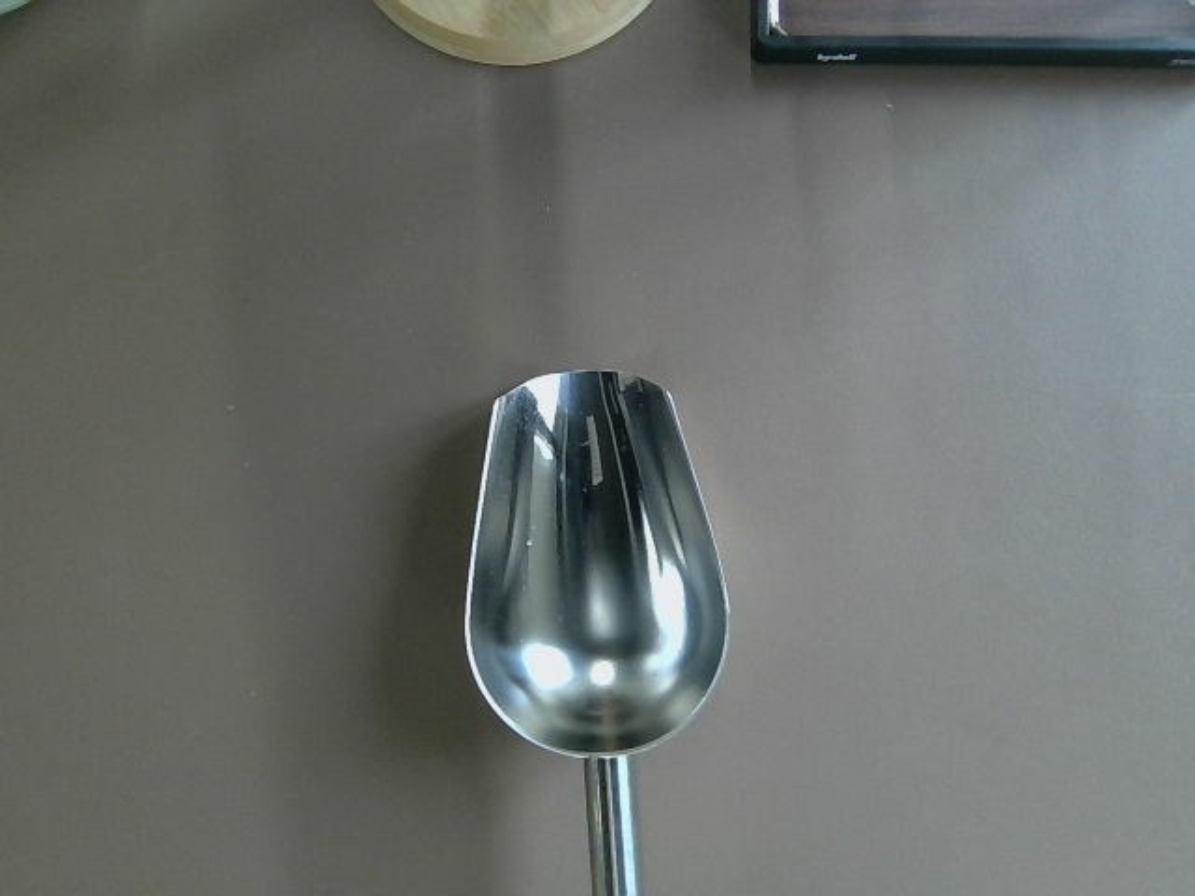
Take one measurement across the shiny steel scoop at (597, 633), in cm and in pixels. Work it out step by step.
Real size ≈ 9.7 cm
Opposite edges: (465, 633), (727, 633)
Apparent size = 727 - 465 = 262 px
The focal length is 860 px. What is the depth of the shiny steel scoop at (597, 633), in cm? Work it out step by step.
Distance from the camera = focal length · real size / apparent size = 860 · 9.7 / 262 = 31.8 cm
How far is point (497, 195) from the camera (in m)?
0.358
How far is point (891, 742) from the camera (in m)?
0.359
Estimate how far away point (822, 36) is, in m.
0.352
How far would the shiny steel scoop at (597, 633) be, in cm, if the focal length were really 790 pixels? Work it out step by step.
Distance from the camera = focal length · real size / apparent size = 790 · 9.7 / 262 = 29.2 cm
